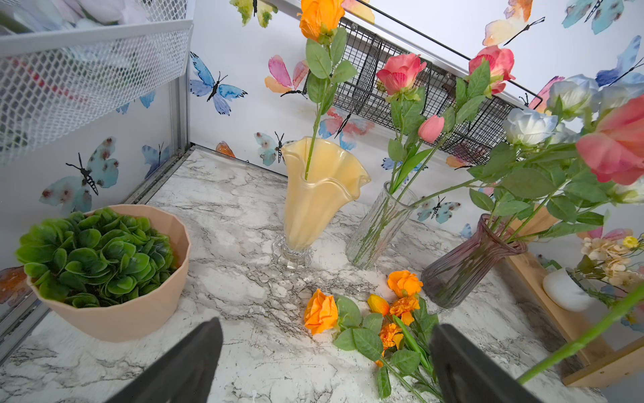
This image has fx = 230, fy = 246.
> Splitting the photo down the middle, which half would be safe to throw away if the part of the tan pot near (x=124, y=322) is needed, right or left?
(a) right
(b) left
a
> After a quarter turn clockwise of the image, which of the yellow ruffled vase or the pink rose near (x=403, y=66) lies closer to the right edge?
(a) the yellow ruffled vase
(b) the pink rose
b
